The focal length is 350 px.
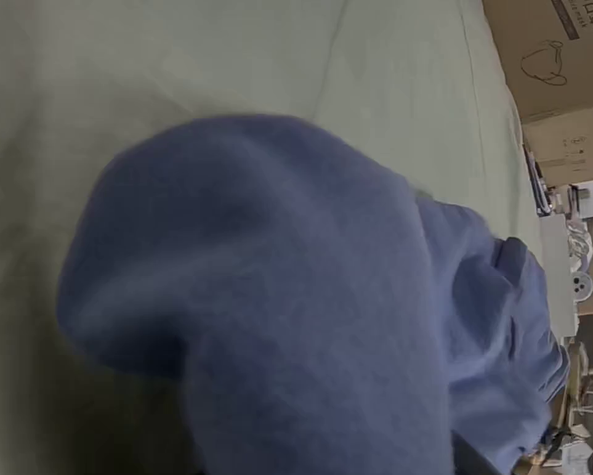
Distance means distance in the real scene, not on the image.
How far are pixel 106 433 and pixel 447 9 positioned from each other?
0.54m

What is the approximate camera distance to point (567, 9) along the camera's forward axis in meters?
0.58

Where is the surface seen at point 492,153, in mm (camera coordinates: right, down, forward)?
(246, -110, 388)

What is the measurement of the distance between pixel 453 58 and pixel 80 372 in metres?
0.43

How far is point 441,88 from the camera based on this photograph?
284 millimetres

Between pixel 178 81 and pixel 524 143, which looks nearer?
pixel 178 81

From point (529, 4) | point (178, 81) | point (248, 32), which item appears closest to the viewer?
point (178, 81)

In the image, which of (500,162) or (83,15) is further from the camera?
(500,162)

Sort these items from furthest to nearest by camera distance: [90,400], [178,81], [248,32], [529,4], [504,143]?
1. [529,4]
2. [504,143]
3. [248,32]
4. [178,81]
5. [90,400]

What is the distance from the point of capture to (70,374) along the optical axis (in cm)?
7.4

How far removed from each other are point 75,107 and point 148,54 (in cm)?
3.1

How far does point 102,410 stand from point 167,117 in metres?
0.09

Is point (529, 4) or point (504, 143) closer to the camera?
point (504, 143)

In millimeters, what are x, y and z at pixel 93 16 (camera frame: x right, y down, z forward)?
(-67, -68, 85)

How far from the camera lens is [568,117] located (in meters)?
0.59

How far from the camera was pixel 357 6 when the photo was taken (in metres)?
0.20

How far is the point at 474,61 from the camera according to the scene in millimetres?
428

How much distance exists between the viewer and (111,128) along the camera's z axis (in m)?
0.09

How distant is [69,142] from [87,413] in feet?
0.23

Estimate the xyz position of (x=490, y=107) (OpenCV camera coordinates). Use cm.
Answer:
(28.3, -19.7, 44.2)

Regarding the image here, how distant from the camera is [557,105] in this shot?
1.977 ft

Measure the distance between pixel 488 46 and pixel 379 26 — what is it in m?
0.55

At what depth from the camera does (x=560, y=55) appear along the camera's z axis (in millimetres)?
596
